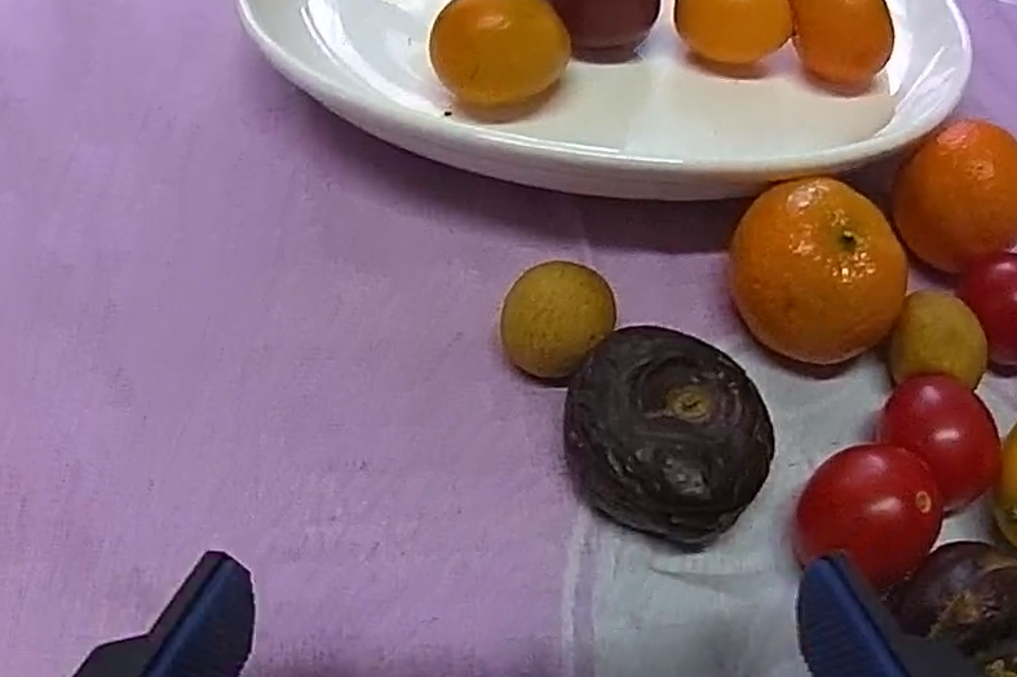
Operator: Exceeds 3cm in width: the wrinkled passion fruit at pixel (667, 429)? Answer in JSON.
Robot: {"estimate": true}
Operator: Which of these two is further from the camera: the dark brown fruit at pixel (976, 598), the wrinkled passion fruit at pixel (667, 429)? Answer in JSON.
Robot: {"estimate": "wrinkled passion fruit"}
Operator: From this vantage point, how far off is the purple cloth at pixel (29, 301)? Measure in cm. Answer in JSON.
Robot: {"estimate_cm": 18.7}
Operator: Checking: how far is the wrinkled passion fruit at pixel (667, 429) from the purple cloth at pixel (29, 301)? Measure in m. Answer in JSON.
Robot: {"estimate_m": 0.169}
